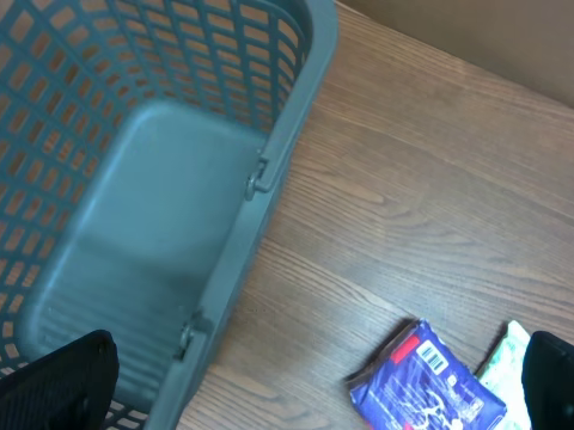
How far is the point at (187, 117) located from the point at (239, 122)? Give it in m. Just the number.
0.079
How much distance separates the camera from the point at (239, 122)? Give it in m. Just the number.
0.525
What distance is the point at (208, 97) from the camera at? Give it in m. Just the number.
0.499
